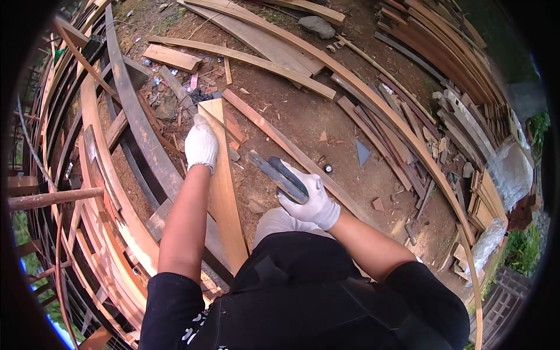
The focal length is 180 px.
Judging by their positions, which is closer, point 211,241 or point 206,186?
point 206,186

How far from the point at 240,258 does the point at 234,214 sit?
14.5cm

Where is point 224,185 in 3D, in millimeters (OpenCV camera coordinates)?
(-148, 34, 441)

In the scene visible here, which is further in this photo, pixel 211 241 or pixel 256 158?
pixel 211 241

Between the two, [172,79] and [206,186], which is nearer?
[206,186]

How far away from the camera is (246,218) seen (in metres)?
1.330

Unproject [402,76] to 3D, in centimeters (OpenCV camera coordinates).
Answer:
(121.1, -96.2, 130.8)

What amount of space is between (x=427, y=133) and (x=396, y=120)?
0.532 meters

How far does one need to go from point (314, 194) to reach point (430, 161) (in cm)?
150.9

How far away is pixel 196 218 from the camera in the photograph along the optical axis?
296 millimetres

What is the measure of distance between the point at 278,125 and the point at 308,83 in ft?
1.273

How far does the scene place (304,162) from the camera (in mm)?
1230

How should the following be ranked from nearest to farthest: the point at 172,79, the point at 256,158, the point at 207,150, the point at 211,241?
1. the point at 256,158
2. the point at 207,150
3. the point at 211,241
4. the point at 172,79

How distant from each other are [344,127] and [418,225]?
3.979ft

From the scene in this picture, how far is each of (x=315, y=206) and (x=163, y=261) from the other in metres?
0.287

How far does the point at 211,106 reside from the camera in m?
0.406

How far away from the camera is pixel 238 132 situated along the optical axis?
4.218 ft

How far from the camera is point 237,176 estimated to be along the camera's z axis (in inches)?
51.27

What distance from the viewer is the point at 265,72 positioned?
130.9cm

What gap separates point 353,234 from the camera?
12.28 inches

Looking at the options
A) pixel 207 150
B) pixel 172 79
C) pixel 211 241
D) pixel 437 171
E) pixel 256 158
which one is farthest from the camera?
pixel 172 79

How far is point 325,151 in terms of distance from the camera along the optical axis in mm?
1308

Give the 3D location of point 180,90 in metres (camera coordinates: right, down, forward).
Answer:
(-0.892, -0.711, 1.267)
